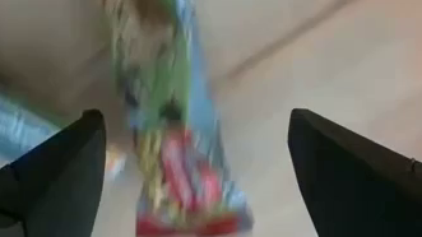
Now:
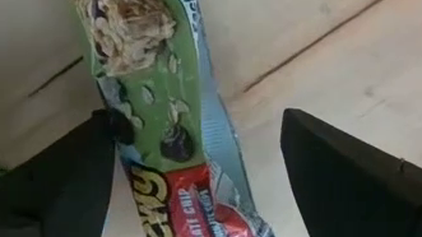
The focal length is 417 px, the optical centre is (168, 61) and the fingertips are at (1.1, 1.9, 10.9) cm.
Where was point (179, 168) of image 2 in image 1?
[170, 130]
